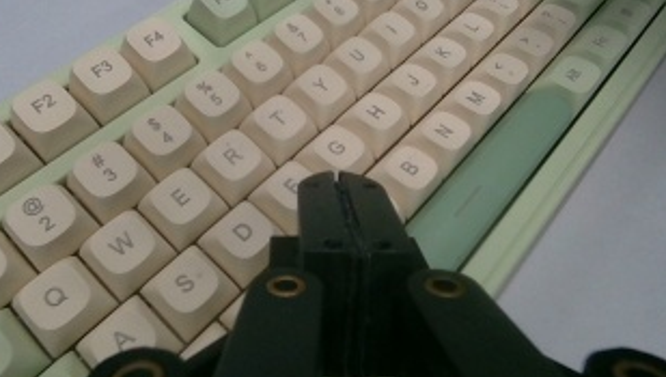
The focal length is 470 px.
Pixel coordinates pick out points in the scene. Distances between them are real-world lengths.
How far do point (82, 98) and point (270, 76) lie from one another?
2.20 inches

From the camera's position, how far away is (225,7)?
0.499 ft

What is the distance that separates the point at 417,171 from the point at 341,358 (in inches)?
2.87

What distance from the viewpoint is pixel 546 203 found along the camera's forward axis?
0.484ft

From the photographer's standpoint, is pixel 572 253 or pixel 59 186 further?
pixel 572 253

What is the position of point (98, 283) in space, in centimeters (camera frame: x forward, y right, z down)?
(11.0, -5.8, 2.3)

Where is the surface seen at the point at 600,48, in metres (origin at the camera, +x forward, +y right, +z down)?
(0.178, 0.096, -0.051)

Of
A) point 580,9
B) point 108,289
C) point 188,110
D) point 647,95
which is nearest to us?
point 108,289

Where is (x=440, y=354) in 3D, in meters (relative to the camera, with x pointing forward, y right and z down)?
(0.058, 0.013, 0.020)

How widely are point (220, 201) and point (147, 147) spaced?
0.025 meters

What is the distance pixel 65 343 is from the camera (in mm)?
102

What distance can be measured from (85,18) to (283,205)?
14.1 cm

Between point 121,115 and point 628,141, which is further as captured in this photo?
point 628,141

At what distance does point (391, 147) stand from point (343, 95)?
0.022 metres

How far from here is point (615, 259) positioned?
0.542 feet

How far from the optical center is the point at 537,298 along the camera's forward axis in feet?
0.505

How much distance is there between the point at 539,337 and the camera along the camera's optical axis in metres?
0.147

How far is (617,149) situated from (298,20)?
13.2 centimetres

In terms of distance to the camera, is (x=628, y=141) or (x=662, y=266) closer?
(x=662, y=266)

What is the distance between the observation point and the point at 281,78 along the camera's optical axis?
0.483 feet

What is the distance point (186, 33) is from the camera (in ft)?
0.509

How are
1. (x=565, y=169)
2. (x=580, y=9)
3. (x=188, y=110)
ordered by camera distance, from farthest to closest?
1. (x=580, y=9)
2. (x=565, y=169)
3. (x=188, y=110)

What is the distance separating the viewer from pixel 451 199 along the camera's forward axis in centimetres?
13.6
